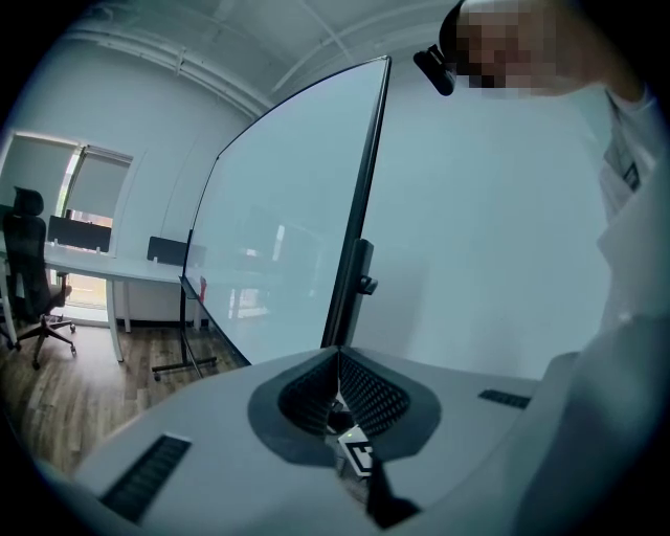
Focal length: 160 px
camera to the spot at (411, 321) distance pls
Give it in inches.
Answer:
Roughly 28.9 in from the viewpoint.
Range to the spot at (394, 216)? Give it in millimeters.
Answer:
866 mm, roughly.
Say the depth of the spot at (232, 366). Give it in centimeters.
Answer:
It's 121.2 cm away.
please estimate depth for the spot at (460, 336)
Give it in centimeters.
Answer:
Somewhere near 59.2 cm.
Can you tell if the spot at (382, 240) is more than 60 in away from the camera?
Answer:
no
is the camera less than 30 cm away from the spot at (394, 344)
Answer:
no
